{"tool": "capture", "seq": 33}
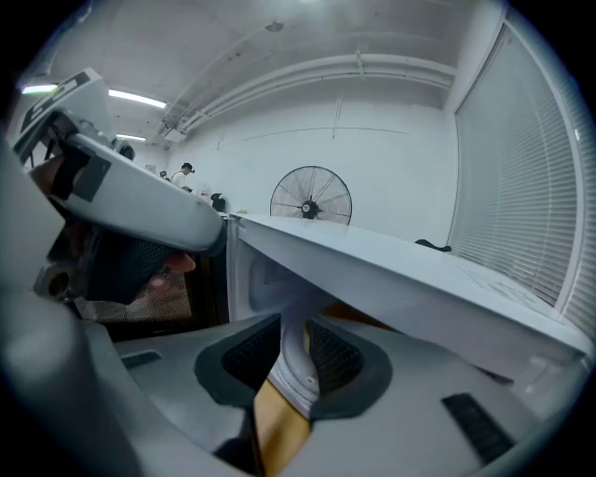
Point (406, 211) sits 1.2 m from the camera.
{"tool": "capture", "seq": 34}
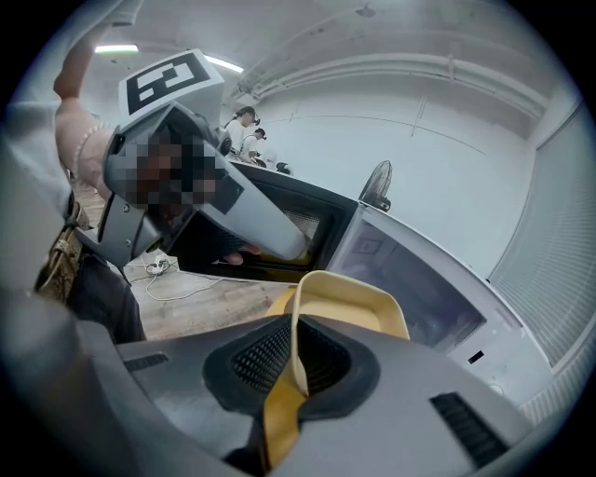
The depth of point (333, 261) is 0.3 m.
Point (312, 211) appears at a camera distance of 0.3 m.
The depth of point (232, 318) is 0.9 m.
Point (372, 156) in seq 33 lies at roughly 1.3 m from the camera.
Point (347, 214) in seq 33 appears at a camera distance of 1.3 m.
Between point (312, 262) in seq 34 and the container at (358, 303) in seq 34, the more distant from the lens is point (312, 262) in seq 34.
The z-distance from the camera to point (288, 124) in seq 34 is 2.5 m.
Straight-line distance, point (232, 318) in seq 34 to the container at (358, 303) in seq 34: 1.0 m.
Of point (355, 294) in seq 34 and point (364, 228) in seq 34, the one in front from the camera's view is point (355, 294) in seq 34.
